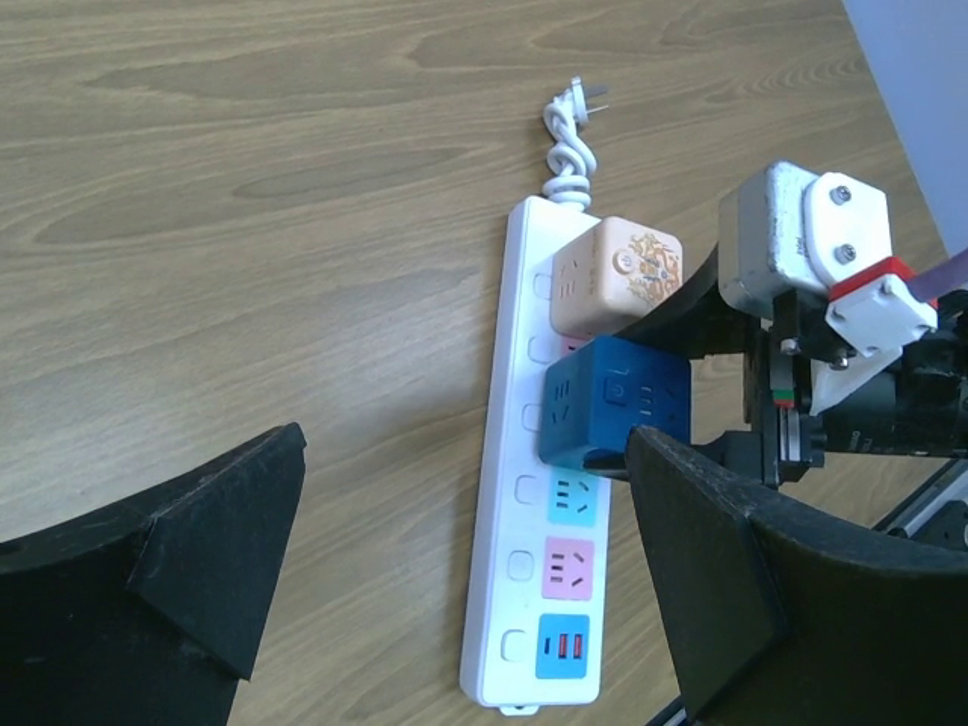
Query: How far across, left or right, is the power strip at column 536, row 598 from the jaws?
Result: Should be 33 mm to the right.
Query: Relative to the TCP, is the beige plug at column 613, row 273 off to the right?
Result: yes
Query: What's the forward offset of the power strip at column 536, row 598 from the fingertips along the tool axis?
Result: 28 mm forward.
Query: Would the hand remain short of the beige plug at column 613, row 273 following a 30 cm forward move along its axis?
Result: no
